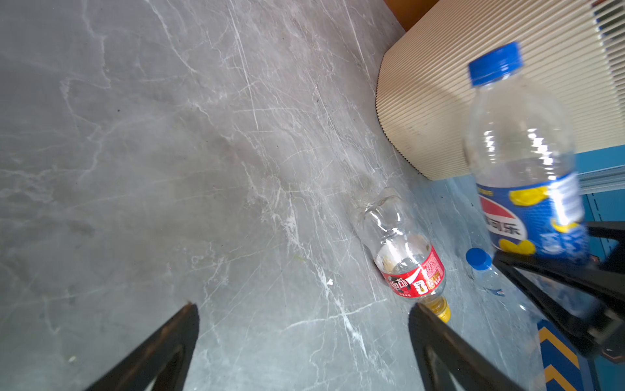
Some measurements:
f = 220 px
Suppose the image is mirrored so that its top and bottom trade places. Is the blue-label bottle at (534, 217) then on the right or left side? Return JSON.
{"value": "right"}
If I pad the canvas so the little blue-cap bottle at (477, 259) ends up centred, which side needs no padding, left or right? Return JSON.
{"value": "left"}
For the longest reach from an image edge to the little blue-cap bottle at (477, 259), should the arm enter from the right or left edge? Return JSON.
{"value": "left"}
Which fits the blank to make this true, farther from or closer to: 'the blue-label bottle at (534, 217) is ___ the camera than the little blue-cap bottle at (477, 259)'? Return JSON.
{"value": "closer to"}
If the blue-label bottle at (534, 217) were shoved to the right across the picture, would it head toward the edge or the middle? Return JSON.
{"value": "the edge"}
